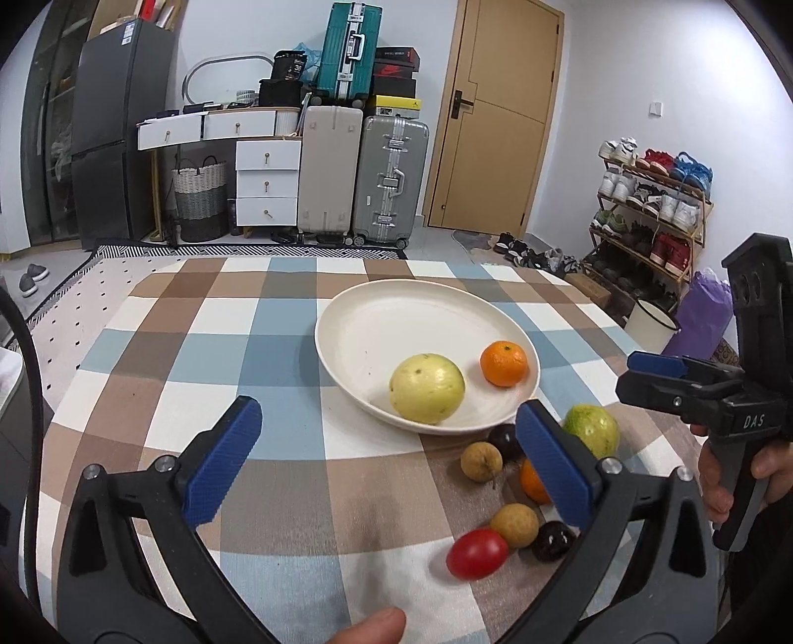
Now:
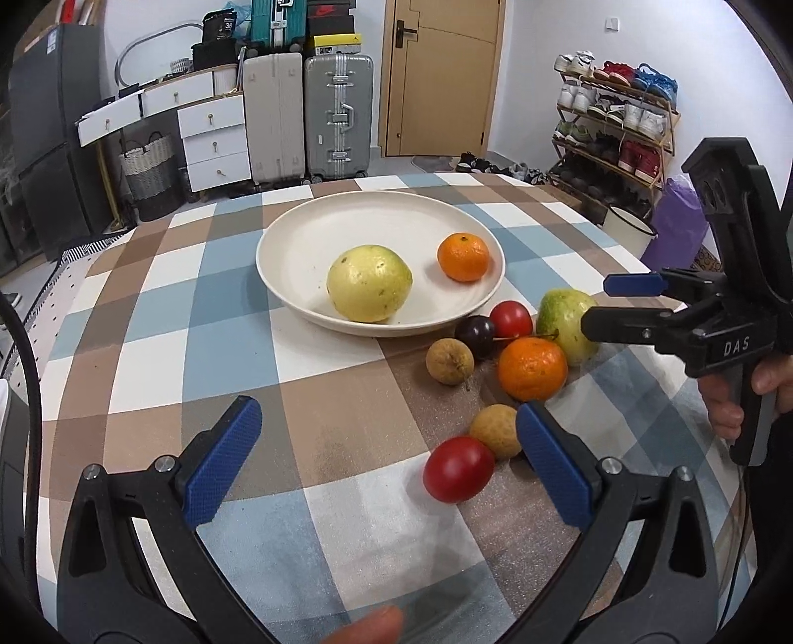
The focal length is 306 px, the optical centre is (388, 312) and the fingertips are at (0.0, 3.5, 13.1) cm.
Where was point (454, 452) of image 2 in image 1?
[475, 540]
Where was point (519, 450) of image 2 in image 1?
[529, 542]
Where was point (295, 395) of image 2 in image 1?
[339, 472]
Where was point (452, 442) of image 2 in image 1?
[474, 532]
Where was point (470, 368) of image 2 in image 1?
[499, 470]
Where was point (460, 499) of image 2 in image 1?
[474, 578]
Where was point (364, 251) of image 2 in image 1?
[429, 362]
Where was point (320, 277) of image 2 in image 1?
[372, 365]
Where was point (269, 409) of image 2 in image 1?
[314, 481]
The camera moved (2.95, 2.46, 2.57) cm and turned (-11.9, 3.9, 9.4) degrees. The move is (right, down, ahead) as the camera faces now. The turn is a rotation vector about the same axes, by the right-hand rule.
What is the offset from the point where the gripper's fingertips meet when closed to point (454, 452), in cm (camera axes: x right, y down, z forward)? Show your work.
Match in image 1: (475, 540)
Lens distortion: too large to triangulate
Depth by eye ~ 14.3 cm
Right of the camera ~ 3.4 cm
Down from the camera ~ 7.2 cm
Offset = (right, down, depth) - fingertips = (3.4, 7.2, 14.3) - (0.0, 3.5, 13.1) = (3.4, 3.7, 1.2) cm
Would the fingertips close on that exact spot? no
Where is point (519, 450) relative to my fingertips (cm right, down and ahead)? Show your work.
Match in image 1: (529, 542)
Lens distortion: too large to triangulate
Depth by eye ~ 15.2 cm
Right of the camera ~ 7.6 cm
Down from the camera ~ 8.0 cm
Offset = (right, down, depth) - fingertips = (7.6, 8.0, 15.2) - (0.0, 3.5, 13.1) = (7.6, 4.5, 2.1) cm
Would the fingertips close on that exact spot? no
